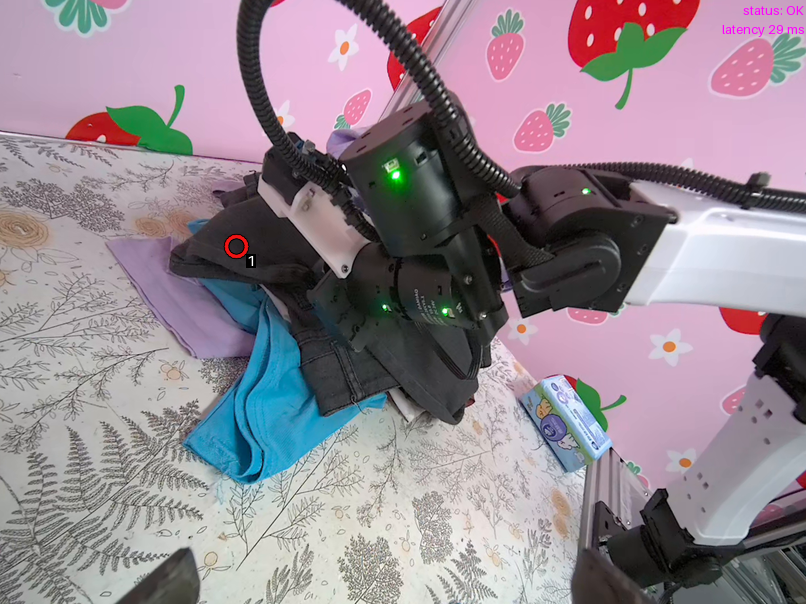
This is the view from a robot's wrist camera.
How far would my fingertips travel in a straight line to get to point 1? 33.2 cm.
